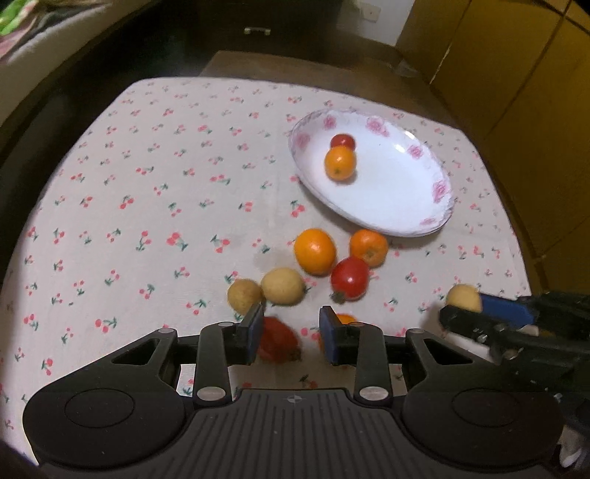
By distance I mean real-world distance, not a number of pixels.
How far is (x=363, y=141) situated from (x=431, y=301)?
0.203m

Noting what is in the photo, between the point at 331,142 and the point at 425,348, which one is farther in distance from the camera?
the point at 331,142

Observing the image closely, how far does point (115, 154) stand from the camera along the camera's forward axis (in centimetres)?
24.5

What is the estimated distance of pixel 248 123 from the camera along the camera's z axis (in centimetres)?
30.9

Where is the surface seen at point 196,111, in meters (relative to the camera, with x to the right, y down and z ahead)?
(-0.124, -0.176, 0.305)

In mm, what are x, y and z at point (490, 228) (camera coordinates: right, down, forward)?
(261, -28, 300)

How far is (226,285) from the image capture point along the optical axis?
207 mm

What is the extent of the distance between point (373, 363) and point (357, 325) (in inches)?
1.30

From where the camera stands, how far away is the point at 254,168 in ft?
0.886

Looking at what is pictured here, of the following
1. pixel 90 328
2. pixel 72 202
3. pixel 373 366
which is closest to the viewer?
pixel 373 366

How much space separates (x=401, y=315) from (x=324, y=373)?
0.279 feet

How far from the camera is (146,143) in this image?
26.2 cm

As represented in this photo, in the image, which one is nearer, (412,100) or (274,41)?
(274,41)

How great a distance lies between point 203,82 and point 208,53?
2.301ft

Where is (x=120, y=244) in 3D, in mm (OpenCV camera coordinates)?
(-148, -4, 201)

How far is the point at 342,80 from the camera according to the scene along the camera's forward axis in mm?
444

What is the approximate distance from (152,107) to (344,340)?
362 millimetres

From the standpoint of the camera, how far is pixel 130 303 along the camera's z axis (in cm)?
18.1

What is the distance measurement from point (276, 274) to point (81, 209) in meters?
0.199

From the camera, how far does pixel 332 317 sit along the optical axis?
0.423 ft

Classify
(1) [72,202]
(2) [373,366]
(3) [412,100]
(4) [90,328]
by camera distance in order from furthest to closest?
(3) [412,100], (1) [72,202], (4) [90,328], (2) [373,366]

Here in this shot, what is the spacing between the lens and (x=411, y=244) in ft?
0.852

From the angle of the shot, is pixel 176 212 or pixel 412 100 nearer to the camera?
pixel 176 212
